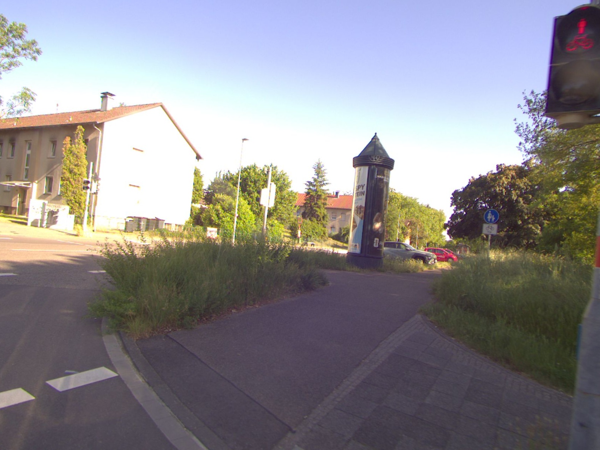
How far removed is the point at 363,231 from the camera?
1472cm

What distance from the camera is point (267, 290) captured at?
654cm

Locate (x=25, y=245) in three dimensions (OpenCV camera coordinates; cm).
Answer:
(-951, 67, 1291)

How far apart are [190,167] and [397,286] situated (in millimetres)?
28365

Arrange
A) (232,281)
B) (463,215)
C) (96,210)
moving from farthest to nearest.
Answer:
1. (463,215)
2. (96,210)
3. (232,281)

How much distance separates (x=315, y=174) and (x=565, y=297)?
49.2 metres

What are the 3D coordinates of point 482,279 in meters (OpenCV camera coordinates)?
(4.11, 1.18, 8.27)

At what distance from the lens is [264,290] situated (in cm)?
652

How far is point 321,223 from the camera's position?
53.4 meters

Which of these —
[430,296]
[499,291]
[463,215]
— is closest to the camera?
[499,291]

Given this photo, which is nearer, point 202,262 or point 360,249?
point 202,262

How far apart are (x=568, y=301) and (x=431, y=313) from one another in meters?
2.02

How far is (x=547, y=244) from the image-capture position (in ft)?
92.2

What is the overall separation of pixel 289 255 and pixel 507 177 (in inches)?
1606

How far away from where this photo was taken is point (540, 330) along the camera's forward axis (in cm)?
559

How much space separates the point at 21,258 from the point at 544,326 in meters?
11.8

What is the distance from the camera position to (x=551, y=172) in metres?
14.0

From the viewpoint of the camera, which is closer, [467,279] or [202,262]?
[202,262]

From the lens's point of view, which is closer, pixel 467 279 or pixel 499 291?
pixel 499 291

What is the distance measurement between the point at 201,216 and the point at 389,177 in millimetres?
22450

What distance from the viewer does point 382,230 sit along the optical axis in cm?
1493

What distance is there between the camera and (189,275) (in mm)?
5846

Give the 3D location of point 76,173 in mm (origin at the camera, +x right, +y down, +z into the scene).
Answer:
(-13073, -2874, 21876)
